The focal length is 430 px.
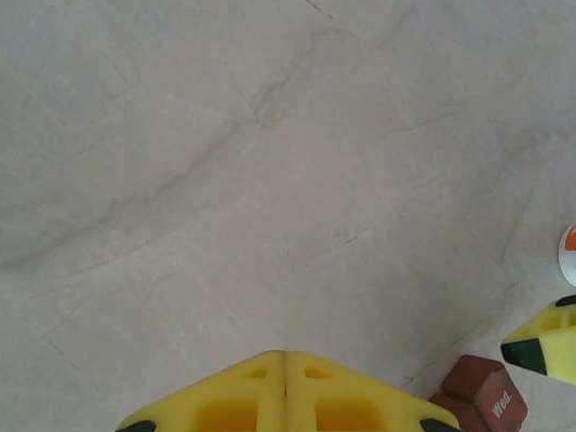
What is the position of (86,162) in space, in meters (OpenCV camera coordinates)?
(-0.073, -0.019, 0.152)

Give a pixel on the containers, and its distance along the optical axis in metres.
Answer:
(489, 396), 0.211 metres

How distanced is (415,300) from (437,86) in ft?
0.397

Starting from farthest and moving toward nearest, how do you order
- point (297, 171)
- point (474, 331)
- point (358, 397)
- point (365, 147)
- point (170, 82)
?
point (474, 331)
point (365, 147)
point (297, 171)
point (170, 82)
point (358, 397)

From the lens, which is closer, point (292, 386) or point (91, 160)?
point (292, 386)

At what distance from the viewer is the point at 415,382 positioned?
219 mm

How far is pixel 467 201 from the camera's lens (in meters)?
0.248

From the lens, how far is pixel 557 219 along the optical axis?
0.290 m

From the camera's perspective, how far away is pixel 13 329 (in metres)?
0.138

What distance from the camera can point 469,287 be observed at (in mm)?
243

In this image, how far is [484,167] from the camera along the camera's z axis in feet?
0.844

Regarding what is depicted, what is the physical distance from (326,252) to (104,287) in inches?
3.81

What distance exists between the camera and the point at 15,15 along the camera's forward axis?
0.144 m

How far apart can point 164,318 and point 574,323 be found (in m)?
0.197

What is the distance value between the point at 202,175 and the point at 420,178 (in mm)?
122

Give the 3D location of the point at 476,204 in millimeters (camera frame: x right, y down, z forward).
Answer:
(111, -7, 251)

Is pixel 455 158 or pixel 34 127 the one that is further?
pixel 455 158

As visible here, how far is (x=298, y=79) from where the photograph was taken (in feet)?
0.648
